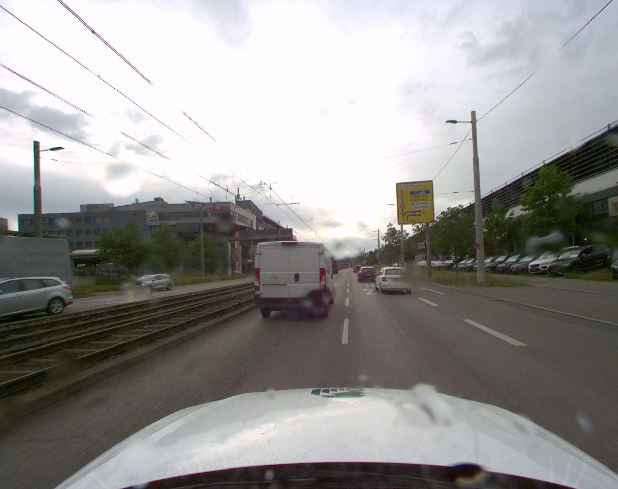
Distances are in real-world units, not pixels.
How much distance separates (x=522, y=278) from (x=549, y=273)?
2.46 m

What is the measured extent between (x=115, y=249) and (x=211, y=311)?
28.4 m

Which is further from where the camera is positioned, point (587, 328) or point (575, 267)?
point (575, 267)

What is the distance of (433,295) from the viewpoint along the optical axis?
15.2 meters

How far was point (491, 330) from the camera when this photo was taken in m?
6.98

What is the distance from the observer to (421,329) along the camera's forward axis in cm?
733

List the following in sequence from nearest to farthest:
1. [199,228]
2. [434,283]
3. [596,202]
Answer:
1. [434,283]
2. [596,202]
3. [199,228]

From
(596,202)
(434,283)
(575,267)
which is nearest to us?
(575,267)

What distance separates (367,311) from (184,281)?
3560 centimetres

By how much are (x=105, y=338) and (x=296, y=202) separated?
1599 cm

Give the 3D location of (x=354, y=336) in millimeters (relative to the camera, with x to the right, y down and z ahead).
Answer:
(982, 1935, 6799)

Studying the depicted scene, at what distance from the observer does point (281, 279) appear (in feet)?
27.8

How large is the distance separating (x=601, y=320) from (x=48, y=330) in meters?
14.9

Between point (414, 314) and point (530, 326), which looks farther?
point (414, 314)

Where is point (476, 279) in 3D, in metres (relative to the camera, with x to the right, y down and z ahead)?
(11.01, 2.28, 20.52)

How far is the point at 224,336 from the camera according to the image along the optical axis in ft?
23.5

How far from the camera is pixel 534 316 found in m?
8.76

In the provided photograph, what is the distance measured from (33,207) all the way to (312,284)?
26.7 metres

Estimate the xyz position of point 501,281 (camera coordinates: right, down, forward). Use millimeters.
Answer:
(11300, 2160, 18224)

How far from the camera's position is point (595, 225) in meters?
52.9

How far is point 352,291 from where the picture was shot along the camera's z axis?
18342 millimetres

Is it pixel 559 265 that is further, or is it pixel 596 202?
pixel 596 202

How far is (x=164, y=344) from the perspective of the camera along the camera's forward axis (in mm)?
6014
